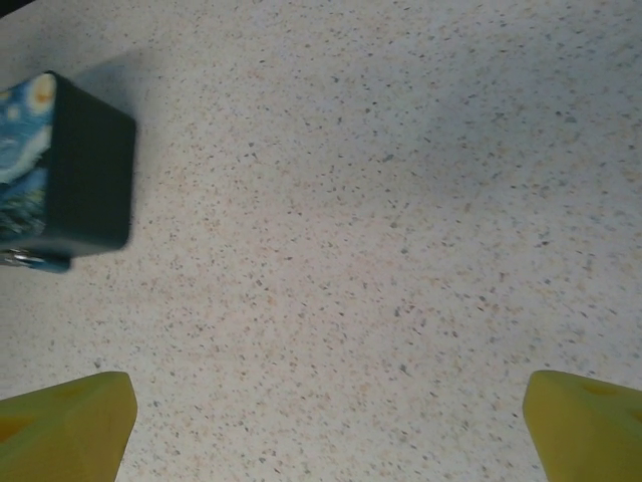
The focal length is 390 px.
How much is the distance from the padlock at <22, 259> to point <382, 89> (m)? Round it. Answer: 0.32 metres.
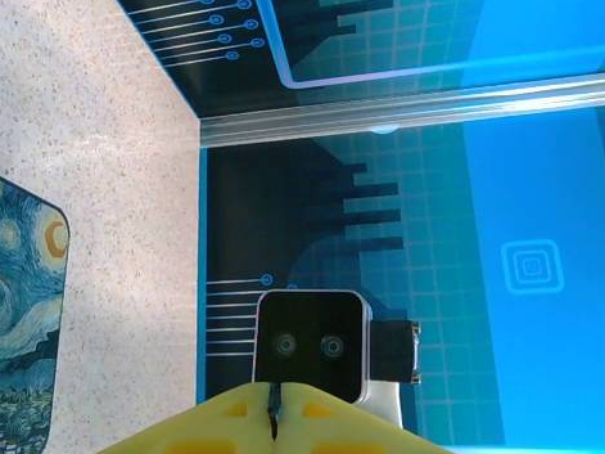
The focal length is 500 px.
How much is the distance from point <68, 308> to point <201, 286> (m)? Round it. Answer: 0.37 metres.
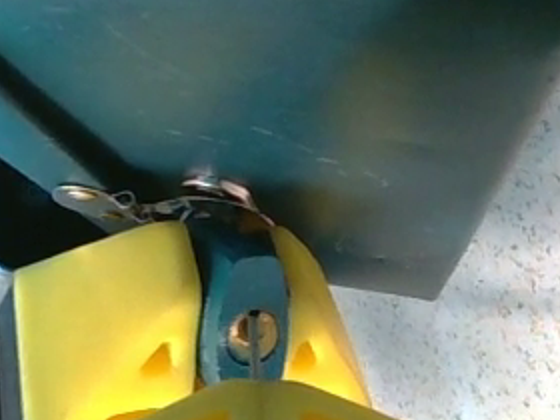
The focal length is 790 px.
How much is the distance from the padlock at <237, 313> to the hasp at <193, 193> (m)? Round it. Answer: 0.02 metres.
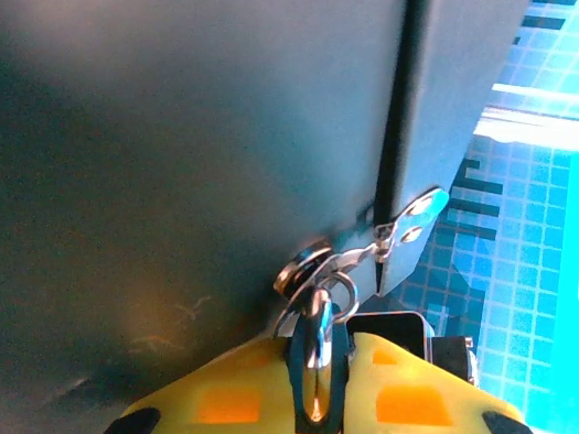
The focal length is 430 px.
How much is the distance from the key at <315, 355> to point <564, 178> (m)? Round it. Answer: 0.81 metres.
